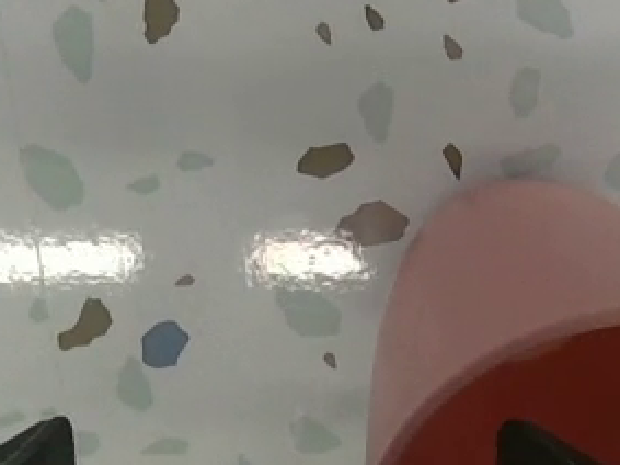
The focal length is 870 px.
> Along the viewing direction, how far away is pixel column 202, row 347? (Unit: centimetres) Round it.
24 centimetres
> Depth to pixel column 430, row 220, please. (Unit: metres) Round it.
0.22 metres
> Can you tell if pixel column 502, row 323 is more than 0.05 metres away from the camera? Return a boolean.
true
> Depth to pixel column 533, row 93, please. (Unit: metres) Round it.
0.21 metres
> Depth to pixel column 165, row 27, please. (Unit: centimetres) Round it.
21 centimetres
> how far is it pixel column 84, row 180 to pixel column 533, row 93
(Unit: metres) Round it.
0.11 metres
